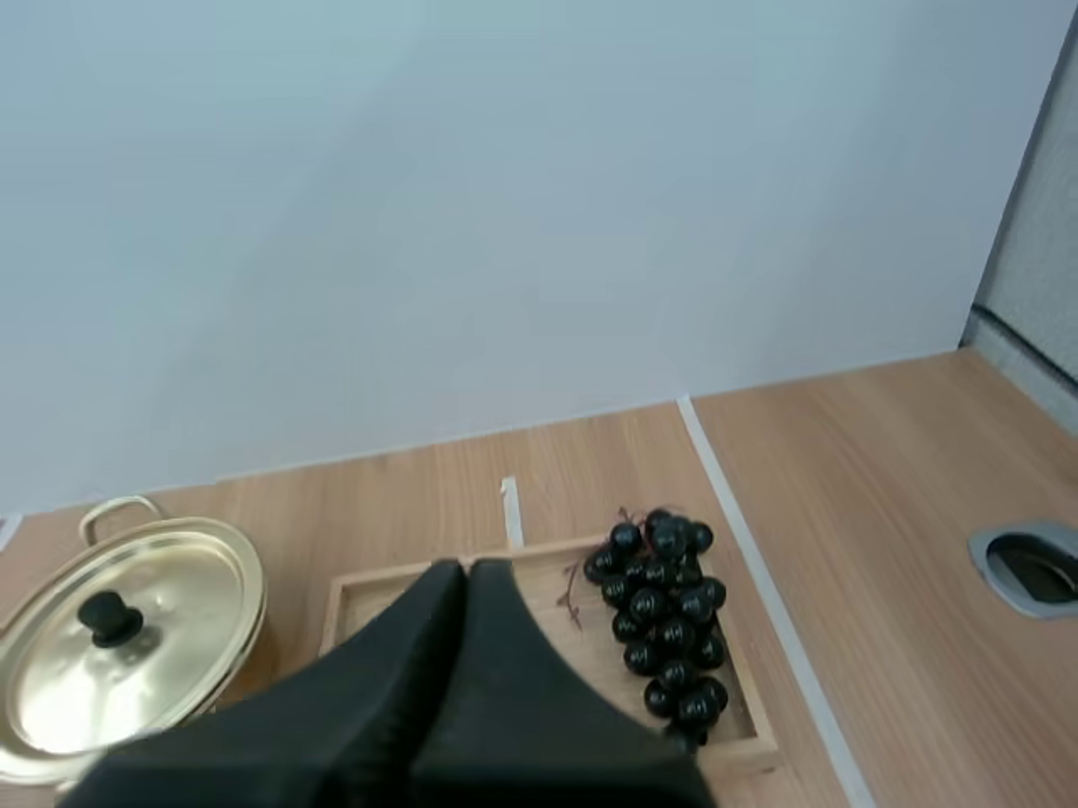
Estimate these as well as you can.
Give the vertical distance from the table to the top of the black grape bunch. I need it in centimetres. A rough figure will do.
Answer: 7
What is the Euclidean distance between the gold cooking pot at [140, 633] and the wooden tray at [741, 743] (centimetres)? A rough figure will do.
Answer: 35
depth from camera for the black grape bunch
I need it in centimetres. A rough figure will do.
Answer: 39
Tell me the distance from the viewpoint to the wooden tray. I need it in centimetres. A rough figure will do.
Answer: 34
